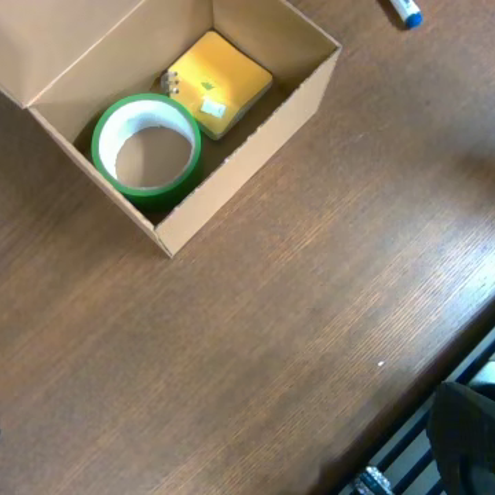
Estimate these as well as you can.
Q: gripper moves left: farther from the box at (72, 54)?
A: nope
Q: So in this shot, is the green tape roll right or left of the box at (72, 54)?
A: right
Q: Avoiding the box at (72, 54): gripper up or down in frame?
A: down
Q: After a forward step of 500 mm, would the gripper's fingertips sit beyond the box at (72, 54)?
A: yep
